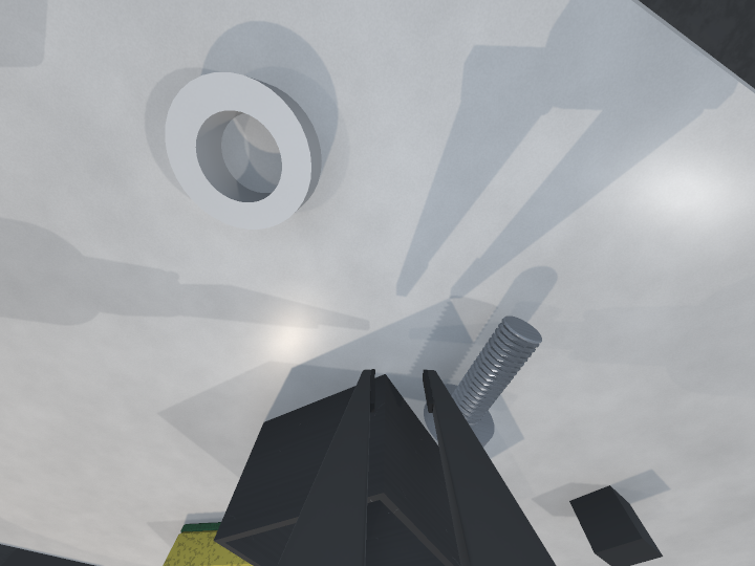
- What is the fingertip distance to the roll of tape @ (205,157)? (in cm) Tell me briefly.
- Estimated at 12.3 cm.
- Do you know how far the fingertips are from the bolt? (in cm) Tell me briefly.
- Something like 4.6 cm.
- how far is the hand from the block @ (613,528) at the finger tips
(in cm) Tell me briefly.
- My estimate: 21.7 cm.
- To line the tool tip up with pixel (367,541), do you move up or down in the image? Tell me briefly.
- Down.
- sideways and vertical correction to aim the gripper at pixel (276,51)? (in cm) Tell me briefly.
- Roughly 4.8 cm left and 12.9 cm up.
